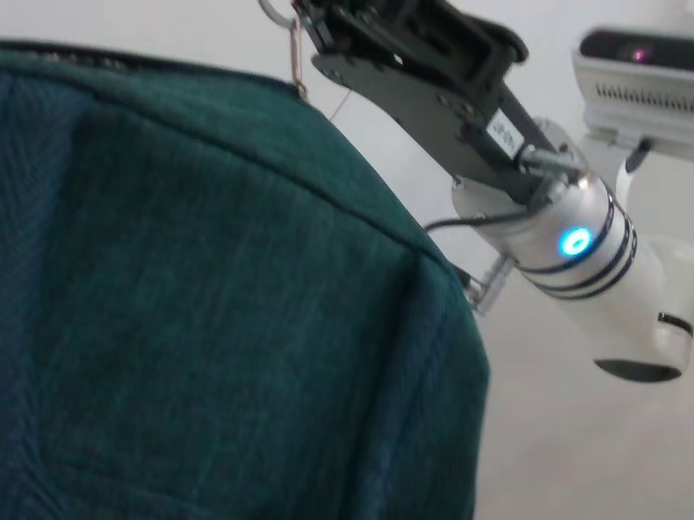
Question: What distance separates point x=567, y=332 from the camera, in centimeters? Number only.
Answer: 157.1

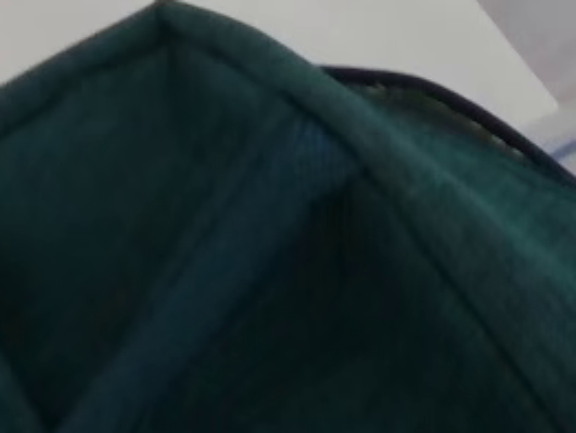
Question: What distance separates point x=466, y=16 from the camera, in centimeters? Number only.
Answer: 86.7

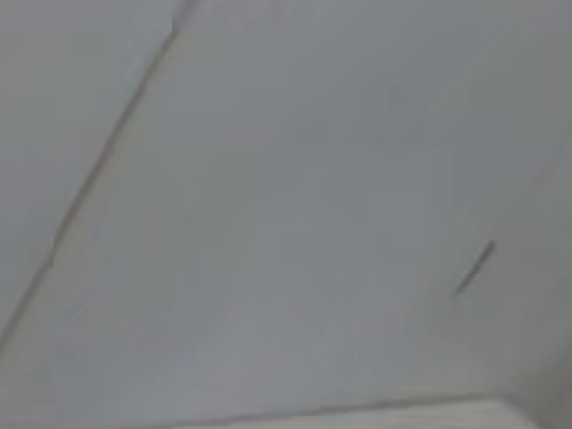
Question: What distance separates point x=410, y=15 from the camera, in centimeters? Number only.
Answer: 53.9

